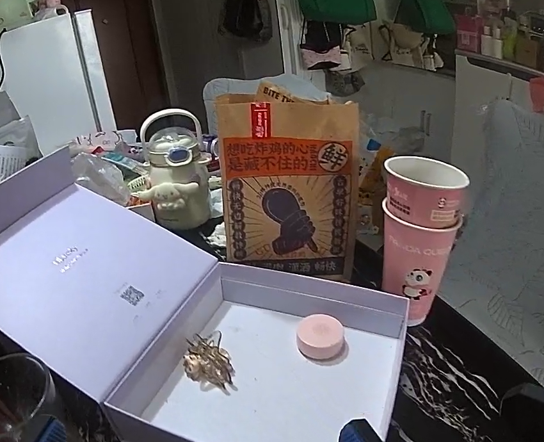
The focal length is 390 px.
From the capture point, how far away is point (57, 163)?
435mm

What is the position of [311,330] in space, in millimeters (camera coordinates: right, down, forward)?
(42, 111, 395)

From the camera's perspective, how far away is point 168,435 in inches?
10.04

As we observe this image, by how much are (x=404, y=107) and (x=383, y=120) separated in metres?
0.175

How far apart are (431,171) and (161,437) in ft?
1.231

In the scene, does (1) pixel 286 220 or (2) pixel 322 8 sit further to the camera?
(2) pixel 322 8

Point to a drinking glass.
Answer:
[11,412]

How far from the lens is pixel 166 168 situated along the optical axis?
58.6 cm

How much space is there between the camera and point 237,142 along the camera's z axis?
405 mm

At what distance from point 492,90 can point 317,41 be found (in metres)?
0.914

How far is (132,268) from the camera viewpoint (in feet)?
1.287

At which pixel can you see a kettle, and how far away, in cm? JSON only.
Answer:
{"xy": [175, 175], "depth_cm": 58.5}

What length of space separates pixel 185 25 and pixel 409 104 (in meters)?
1.982

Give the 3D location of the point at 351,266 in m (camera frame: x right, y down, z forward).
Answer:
(0.099, 0.053, 0.480)

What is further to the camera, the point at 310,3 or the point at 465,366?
the point at 310,3

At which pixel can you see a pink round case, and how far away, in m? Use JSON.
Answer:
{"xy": [320, 336], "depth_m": 0.386}

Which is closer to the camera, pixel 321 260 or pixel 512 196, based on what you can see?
pixel 321 260

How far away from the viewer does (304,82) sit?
82.0cm

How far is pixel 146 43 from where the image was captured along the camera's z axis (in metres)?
3.608

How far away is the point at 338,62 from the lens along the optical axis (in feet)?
6.468

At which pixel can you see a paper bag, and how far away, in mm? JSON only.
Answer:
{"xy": [286, 200], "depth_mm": 439}
